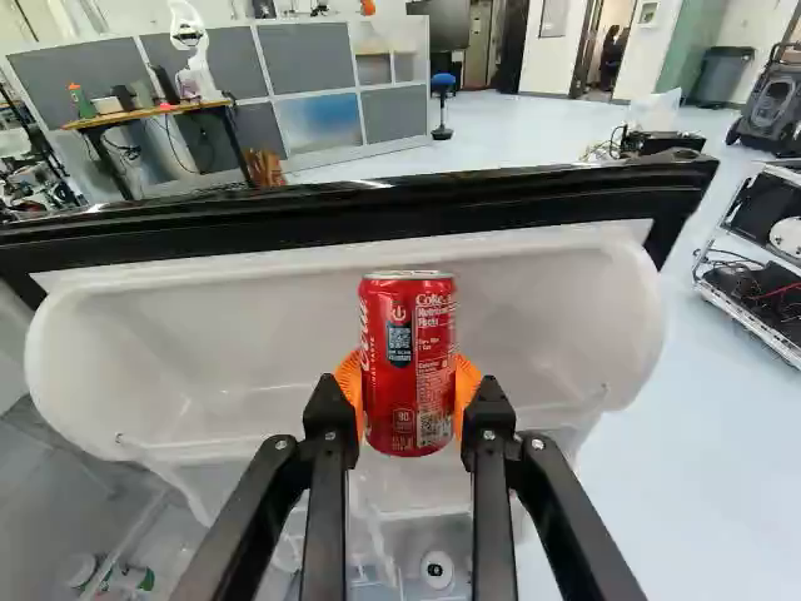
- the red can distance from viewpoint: 15.5 centimeters
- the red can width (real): 5.2 centimeters
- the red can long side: 10.3 centimeters
